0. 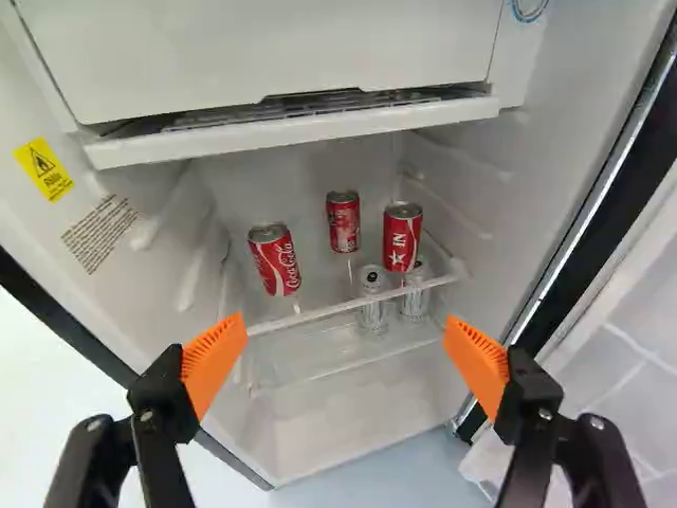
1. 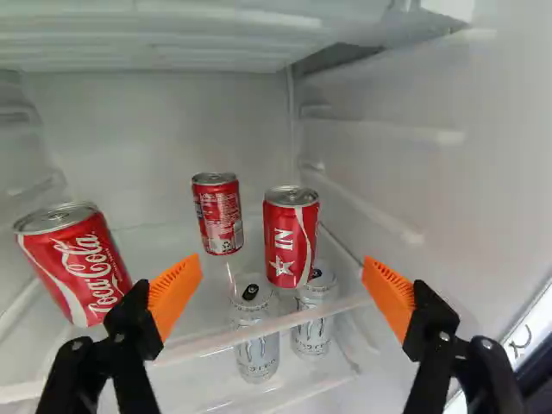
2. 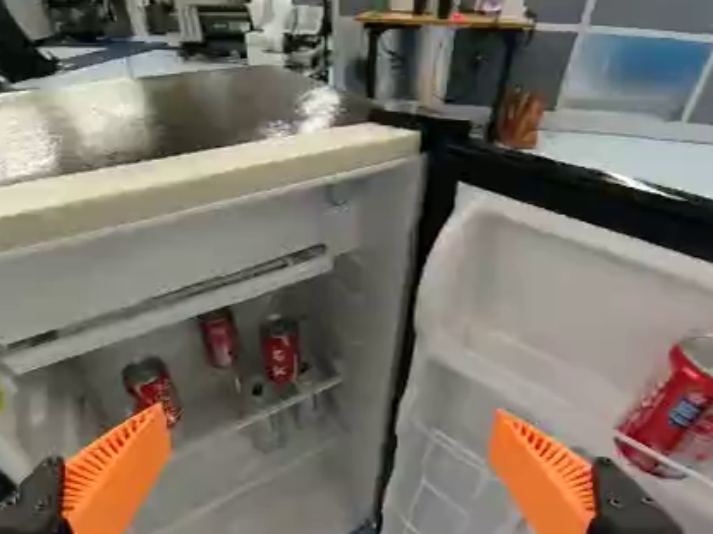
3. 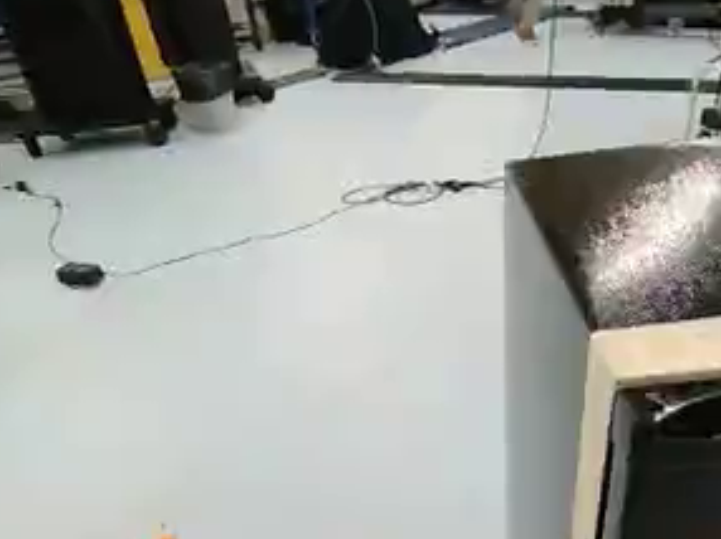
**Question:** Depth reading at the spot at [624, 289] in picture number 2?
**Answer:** around 0.317 m

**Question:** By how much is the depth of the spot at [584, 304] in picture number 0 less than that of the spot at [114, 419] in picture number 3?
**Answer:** 1.445 m

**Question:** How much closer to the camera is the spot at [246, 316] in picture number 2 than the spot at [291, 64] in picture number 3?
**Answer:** 5.379 m

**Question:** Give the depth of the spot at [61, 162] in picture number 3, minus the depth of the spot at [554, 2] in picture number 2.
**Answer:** 1.355 m

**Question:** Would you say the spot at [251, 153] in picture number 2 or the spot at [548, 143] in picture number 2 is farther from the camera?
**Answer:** the spot at [548, 143] in picture number 2

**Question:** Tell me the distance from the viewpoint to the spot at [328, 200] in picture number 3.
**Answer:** around 3.035 m

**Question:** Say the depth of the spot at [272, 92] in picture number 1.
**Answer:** around 0.349 m

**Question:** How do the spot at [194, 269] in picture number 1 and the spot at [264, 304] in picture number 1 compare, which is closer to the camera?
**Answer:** the spot at [194, 269] in picture number 1

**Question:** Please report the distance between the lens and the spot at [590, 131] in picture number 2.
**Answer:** around 3.335 m

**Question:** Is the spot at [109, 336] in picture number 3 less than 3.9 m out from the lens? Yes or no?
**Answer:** yes

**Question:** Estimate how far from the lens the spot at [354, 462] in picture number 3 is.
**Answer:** around 1.388 m

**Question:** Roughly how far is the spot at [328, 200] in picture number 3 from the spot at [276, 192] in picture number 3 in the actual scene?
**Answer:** around 0.332 m

